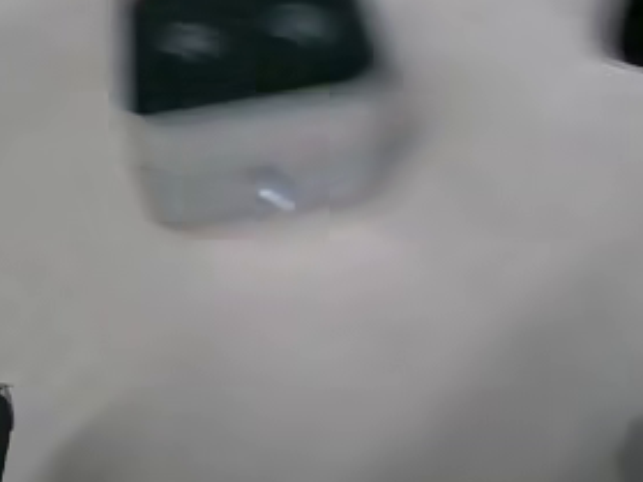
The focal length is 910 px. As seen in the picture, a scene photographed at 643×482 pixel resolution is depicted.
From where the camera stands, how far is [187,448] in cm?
12.0

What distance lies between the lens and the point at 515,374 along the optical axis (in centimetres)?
12.6

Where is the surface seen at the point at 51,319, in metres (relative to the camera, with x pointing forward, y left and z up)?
(0.138, 0.042, -0.012)

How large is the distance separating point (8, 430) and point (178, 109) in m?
0.058

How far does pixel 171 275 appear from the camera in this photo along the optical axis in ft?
0.473

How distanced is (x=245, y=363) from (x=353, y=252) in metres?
0.027

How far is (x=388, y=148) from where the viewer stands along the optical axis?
0.164 m

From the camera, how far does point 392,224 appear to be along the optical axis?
0.491ft

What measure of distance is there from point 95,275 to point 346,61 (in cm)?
5.2

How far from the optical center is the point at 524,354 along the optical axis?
12.8 centimetres

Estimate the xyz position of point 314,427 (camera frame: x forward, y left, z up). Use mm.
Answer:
(121, 1, -25)

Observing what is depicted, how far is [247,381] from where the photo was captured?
0.128 m

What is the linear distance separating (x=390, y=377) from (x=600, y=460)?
2.9 cm

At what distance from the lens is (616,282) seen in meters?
0.137

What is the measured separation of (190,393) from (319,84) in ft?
0.163

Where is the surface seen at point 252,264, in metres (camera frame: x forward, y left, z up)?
(0.145, 0.011, -0.004)

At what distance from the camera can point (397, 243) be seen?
5.77 inches
